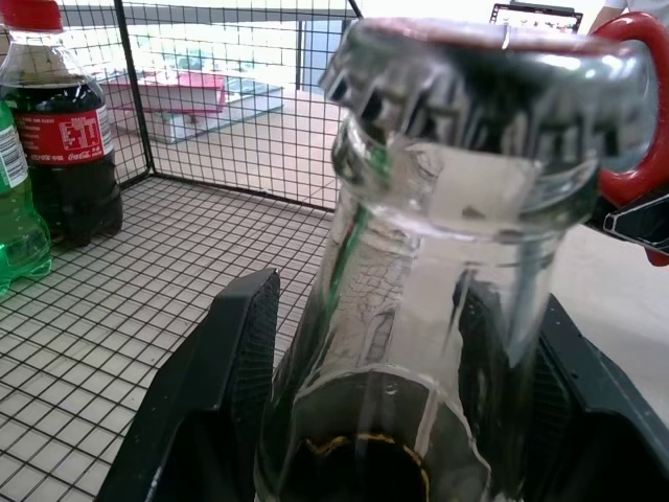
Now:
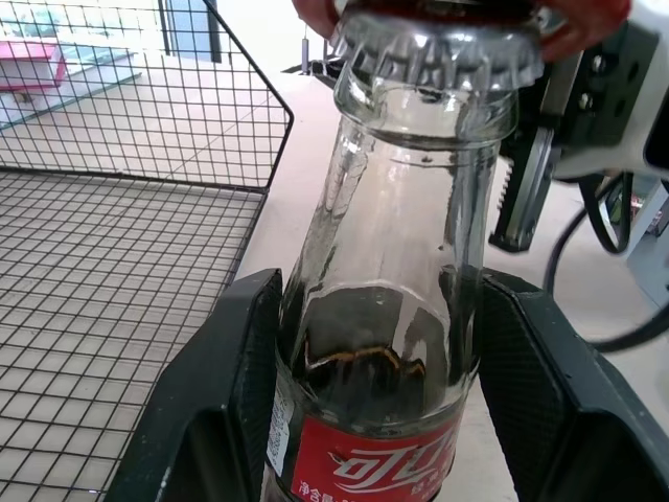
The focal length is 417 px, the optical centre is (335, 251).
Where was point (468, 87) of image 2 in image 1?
moved
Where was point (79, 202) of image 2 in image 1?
[229, 214]
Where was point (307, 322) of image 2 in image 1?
moved
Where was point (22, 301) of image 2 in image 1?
[178, 295]
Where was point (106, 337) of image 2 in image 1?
hidden
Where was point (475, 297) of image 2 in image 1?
on the gripper
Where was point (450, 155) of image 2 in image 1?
moved
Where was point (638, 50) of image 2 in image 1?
out of view
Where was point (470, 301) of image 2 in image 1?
on the gripper
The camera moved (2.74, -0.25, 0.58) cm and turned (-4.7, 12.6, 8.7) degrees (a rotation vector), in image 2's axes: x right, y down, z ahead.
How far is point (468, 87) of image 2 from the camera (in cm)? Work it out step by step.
Match in image 1: it moved, so can't triangulate
Depth ≈ 6.8 cm
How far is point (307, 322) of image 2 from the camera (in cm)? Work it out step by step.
Match in image 1: it moved, so can't triangulate
Depth ≈ 8.3 cm
